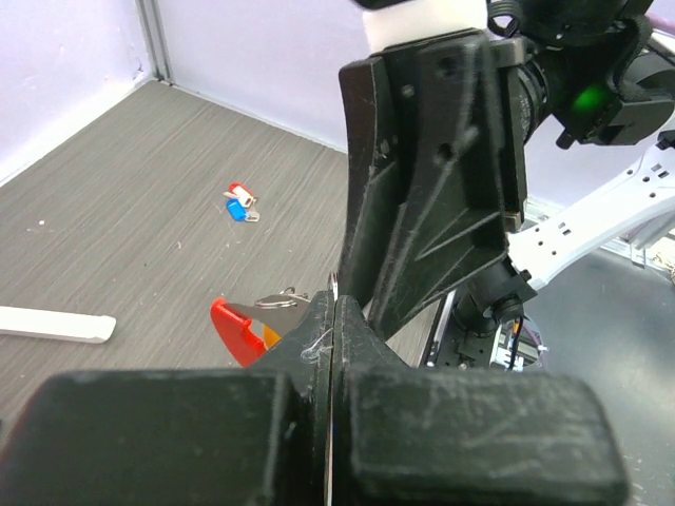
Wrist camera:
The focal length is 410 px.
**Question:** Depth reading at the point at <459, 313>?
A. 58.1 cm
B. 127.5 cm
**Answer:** A. 58.1 cm

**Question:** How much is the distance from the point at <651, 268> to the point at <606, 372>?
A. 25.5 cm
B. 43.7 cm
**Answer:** A. 25.5 cm

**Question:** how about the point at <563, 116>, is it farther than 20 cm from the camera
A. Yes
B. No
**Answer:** A. Yes

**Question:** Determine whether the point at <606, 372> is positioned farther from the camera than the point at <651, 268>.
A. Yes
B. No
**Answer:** B. No

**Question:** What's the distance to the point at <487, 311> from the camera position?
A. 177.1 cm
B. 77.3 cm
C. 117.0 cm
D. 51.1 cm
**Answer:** D. 51.1 cm

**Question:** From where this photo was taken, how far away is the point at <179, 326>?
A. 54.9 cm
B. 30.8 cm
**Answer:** A. 54.9 cm

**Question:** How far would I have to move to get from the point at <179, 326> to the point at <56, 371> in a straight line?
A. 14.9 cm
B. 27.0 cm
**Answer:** A. 14.9 cm

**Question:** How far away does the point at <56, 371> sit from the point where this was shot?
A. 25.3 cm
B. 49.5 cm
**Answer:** B. 49.5 cm

